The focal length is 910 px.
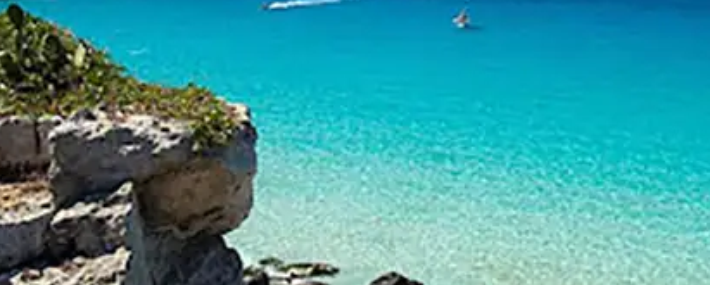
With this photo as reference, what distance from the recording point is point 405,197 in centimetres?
2626

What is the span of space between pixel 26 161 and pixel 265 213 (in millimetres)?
16669

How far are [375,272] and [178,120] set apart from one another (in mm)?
12795

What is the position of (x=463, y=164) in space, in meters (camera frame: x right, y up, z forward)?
(3.60, -0.74, 29.88)

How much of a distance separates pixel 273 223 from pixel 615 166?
1175cm

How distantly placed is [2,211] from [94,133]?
104 cm

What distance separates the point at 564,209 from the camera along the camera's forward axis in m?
24.8

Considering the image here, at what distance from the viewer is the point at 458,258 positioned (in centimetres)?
2190

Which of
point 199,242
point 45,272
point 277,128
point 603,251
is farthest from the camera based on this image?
point 277,128

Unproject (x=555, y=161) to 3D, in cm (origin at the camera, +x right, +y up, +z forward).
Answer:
(675, -64, 3024)

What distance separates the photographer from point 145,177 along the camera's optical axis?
29.0 ft

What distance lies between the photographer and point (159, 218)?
30.9 ft

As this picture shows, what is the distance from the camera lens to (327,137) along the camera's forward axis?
34.5 metres

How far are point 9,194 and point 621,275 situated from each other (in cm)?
1505

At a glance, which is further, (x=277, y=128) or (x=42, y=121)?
(x=277, y=128)

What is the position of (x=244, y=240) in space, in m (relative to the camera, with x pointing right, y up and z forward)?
(-2.80, -2.51, 23.53)

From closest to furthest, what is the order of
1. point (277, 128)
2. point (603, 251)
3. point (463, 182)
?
point (603, 251), point (463, 182), point (277, 128)

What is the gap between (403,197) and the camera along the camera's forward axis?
2626 cm

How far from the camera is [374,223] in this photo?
2441 centimetres

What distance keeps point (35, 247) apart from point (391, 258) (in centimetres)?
1430

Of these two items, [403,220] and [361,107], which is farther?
[361,107]

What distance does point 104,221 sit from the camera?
8.36m

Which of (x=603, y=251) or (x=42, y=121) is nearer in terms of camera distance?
(x=42, y=121)
